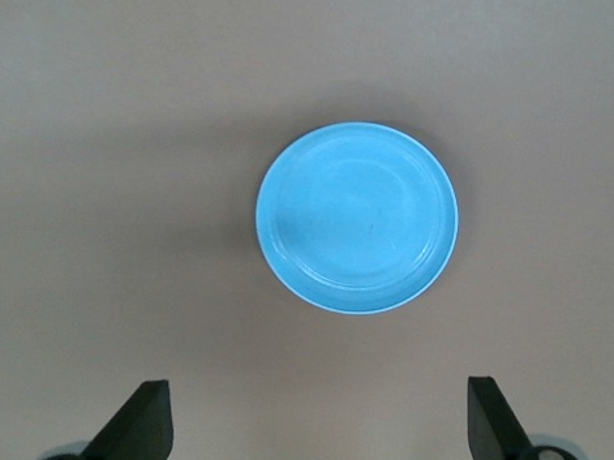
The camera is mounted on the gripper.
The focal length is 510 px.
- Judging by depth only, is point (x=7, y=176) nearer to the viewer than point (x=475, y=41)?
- no
